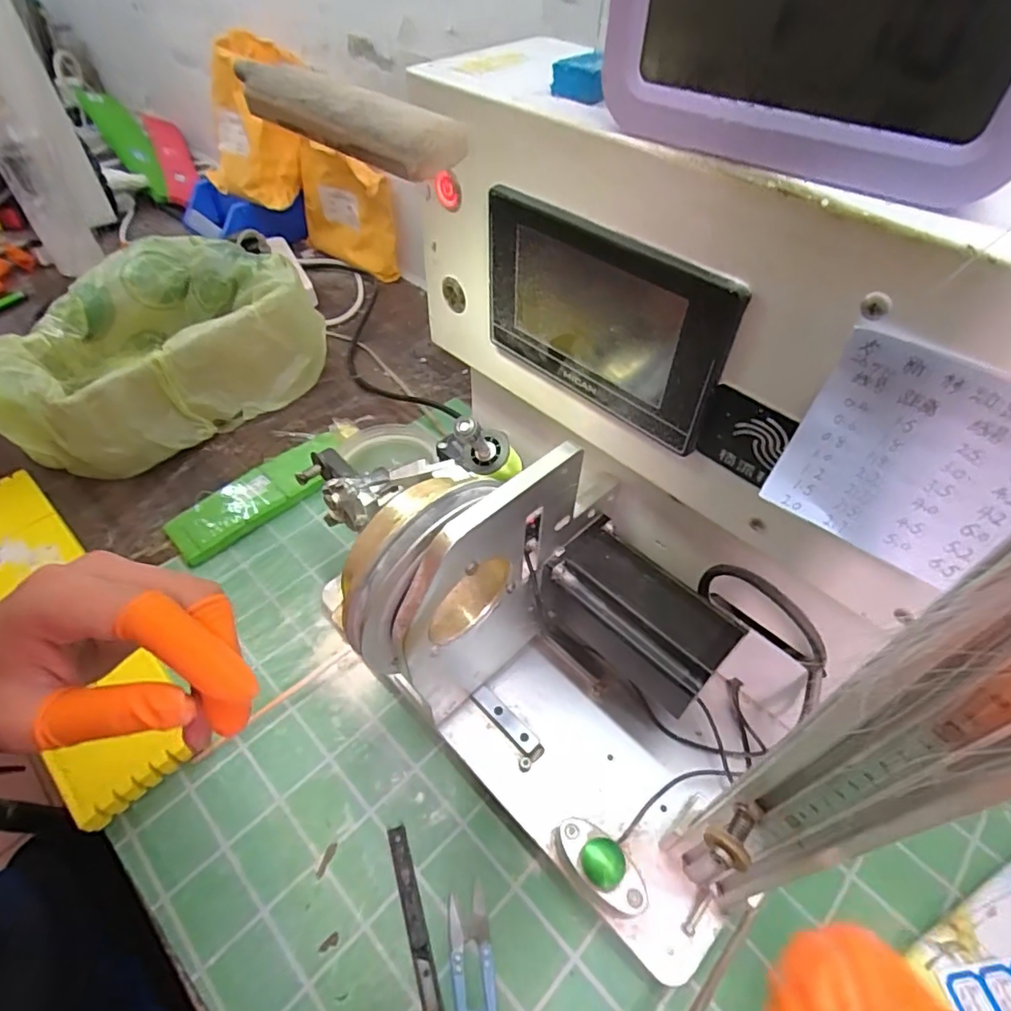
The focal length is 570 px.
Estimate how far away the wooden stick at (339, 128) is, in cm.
19.7
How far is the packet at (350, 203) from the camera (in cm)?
83.7
